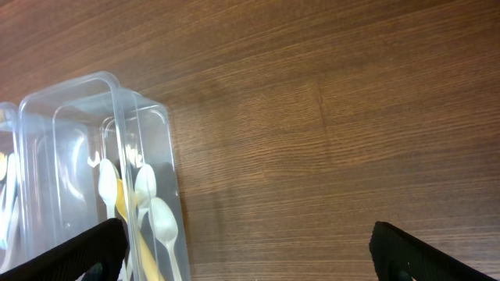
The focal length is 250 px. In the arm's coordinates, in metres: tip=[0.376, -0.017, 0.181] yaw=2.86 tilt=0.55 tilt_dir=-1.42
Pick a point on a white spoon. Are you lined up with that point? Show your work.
White spoon: pixel (162, 221)
Where the gripper would land: (291, 181)
Error right in the image: about -0.154 m
Error up in the image: about -0.051 m
Image right, in the arm's axes = (cos(yaw), sin(yaw)) = (cos(2.86), sin(2.86)) = (-0.961, 0.278)
Image up, in the arm's axes = (-sin(yaw), cos(yaw)) = (-0.278, -0.961)
Move = error right * image right + error up * image up = -0.154 * (-0.961, 0.278) + (-0.051) * (-0.278, -0.961) = (0.162, 0.006) m
Target = tip + move = (0.376, -0.017) + (0.162, 0.006) = (0.538, -0.011) m
Length of the move = sqrt(0.162^2 + 0.006^2) = 0.162 m
Lined up (within 0.02 m)? 0.162 >= 0.02, so no
